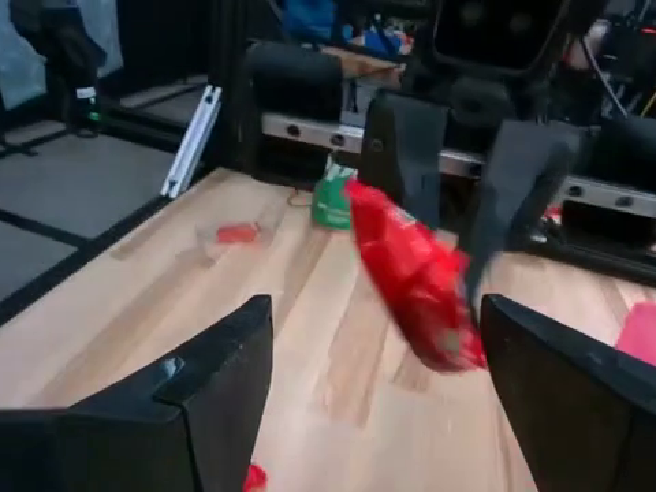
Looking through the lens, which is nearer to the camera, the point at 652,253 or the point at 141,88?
the point at 652,253

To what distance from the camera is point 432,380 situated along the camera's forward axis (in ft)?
1.166

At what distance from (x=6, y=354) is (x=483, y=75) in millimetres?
346

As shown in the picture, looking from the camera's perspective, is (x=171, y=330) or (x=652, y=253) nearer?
(x=171, y=330)

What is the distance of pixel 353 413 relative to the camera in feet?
1.042

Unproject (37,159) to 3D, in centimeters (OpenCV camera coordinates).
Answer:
(-150.1, -45.0, 235.2)

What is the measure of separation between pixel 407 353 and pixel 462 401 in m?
0.058

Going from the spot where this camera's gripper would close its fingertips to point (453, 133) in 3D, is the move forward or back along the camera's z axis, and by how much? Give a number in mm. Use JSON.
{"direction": "forward", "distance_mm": 70}

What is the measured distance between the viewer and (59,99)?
2.079ft

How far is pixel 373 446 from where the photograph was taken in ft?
0.977

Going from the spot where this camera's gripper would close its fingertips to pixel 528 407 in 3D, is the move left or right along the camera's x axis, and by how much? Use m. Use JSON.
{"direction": "right", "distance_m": 0.024}

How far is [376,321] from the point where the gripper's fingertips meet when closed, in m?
0.302

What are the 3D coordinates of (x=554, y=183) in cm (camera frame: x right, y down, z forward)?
(8.0, -2.2, 15.3)

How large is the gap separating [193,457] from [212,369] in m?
0.012

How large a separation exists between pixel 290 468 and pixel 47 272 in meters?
0.268

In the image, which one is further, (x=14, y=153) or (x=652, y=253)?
(x=14, y=153)

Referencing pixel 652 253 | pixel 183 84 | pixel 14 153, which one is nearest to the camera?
pixel 652 253

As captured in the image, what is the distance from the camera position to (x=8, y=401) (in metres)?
0.285

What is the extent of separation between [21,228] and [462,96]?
2099mm

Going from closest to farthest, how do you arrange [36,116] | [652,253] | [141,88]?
[652,253] < [36,116] < [141,88]

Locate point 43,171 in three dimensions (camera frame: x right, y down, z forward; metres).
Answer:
(-1.419, -0.372, 2.266)

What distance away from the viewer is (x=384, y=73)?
5.088ft

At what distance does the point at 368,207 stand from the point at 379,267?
0.012m

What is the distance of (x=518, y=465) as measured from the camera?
0.303m

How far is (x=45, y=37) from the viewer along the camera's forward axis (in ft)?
1.879

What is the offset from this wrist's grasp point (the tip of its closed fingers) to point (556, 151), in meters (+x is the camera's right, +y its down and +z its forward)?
(0.064, -0.051, 0.041)

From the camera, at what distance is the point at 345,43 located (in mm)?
1714
